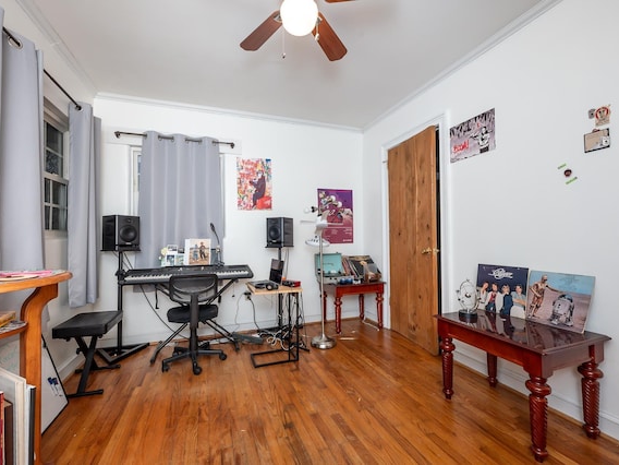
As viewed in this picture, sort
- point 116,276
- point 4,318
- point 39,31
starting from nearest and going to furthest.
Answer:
point 4,318
point 39,31
point 116,276

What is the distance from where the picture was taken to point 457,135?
8.33 ft

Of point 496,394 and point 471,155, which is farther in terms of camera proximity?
point 471,155

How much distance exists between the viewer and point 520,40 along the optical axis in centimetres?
204

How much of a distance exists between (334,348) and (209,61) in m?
2.93

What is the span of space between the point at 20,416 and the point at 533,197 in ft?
10.3

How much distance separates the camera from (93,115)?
2661 millimetres

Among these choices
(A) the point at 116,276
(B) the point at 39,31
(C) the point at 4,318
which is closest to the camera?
(C) the point at 4,318

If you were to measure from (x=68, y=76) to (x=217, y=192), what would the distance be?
159 centimetres

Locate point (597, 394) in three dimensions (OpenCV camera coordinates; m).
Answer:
(1.61, 0.90, 1.59)

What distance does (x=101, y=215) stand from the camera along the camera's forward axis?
282 centimetres

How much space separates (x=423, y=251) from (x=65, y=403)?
3136 mm

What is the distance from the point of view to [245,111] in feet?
11.0

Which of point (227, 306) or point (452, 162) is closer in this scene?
point (452, 162)

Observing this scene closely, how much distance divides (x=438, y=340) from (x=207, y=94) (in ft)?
11.1

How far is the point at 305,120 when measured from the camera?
3.65m

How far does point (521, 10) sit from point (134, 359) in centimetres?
419

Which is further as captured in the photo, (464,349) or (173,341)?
(173,341)

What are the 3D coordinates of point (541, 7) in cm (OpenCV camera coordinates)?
(153, -149, 187)

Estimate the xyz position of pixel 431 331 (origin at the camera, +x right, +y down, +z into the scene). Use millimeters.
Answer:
(1169, 952, 2709)

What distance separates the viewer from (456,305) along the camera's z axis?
2575 mm

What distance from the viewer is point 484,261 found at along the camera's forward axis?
2.31 metres

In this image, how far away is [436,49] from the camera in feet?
7.59
